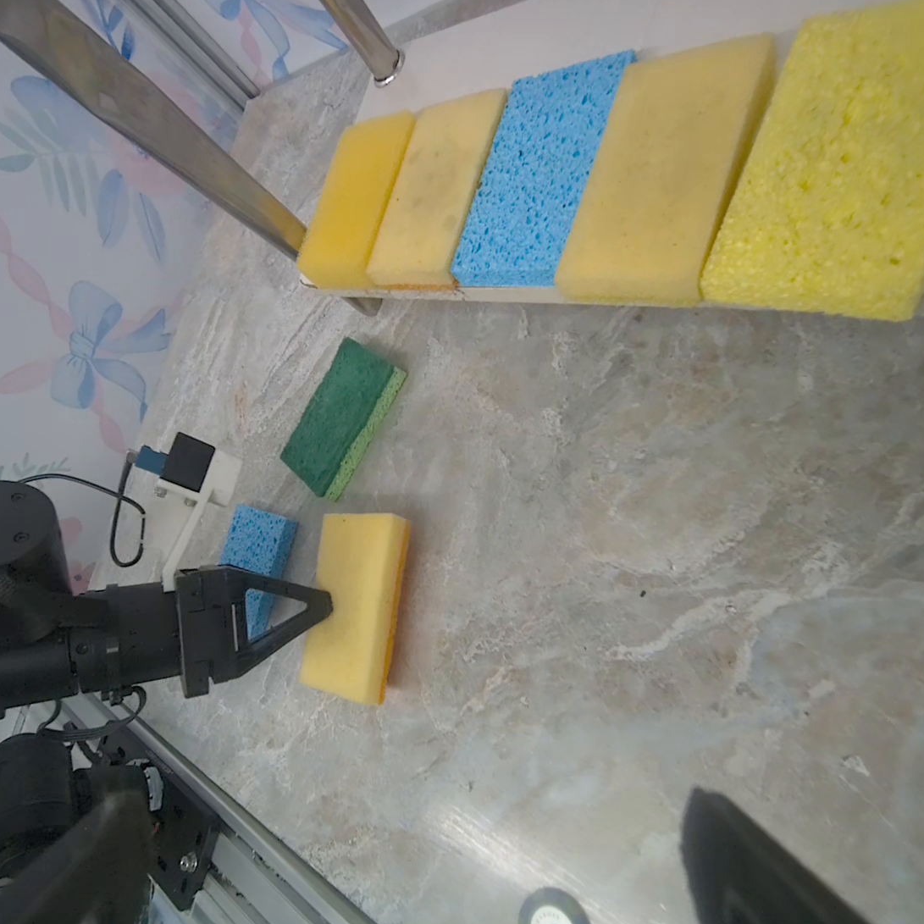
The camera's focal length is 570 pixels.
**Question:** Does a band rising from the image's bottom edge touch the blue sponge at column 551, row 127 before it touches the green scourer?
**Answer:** No

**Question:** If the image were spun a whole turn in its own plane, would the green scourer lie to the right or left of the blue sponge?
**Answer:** Left

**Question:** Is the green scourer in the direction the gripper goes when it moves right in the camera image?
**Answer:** No

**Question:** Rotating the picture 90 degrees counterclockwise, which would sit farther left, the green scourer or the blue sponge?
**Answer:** The blue sponge

